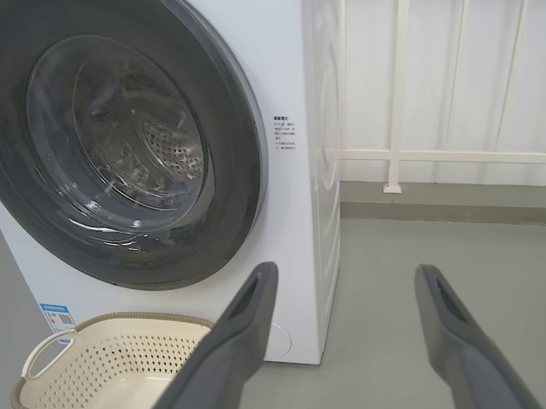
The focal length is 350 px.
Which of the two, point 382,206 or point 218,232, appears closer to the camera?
point 218,232

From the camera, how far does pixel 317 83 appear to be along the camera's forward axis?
0.516m

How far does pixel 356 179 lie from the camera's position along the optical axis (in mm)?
1329

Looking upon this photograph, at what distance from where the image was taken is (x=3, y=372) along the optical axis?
29.24 inches

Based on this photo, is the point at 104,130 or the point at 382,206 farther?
the point at 382,206

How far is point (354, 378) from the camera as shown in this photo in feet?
1.981

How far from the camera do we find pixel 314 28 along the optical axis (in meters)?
0.473

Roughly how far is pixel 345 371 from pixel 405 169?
0.878 metres

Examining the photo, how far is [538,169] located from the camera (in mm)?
1151

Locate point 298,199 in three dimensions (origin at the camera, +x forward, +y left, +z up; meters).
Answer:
(0.510, -0.037, 0.006)

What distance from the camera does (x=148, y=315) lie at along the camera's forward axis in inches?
26.31

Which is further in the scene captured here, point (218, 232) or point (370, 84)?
point (370, 84)

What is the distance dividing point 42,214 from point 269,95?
426 mm

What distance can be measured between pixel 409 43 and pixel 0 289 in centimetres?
141.5

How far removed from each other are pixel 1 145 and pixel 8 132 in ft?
0.075

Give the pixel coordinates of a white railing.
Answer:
(519, 157)

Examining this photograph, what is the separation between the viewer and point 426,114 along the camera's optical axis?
118.0 centimetres

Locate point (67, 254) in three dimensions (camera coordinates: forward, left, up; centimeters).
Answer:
(62.9, 33.7, -8.5)
